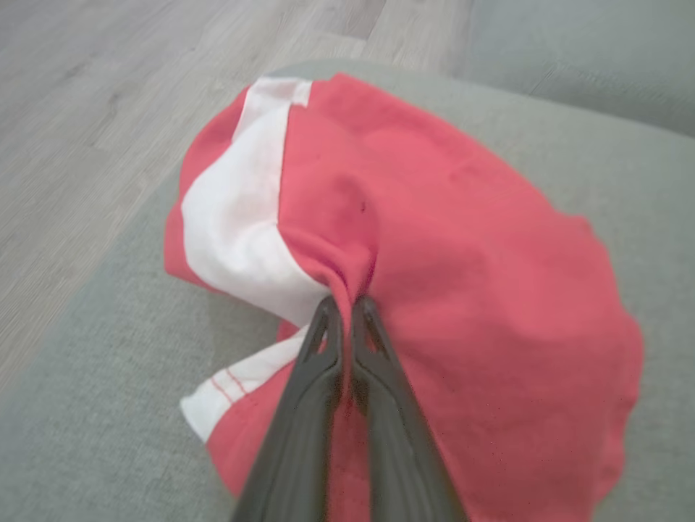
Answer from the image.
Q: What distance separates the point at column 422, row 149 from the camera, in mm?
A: 183 millimetres
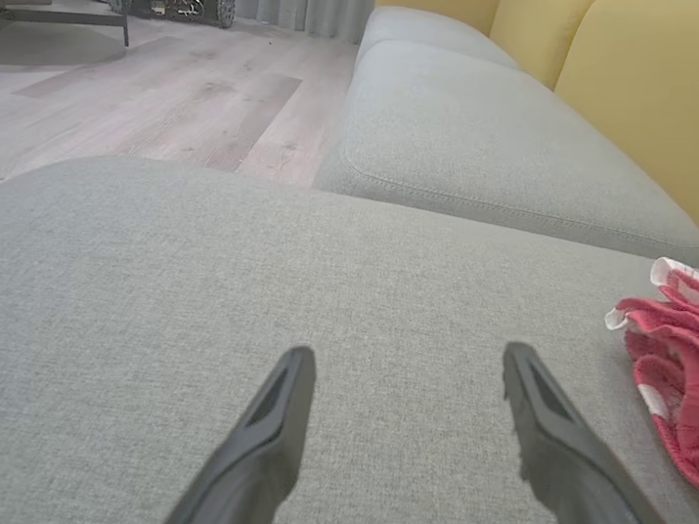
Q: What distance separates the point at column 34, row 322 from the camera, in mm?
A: 245 millimetres
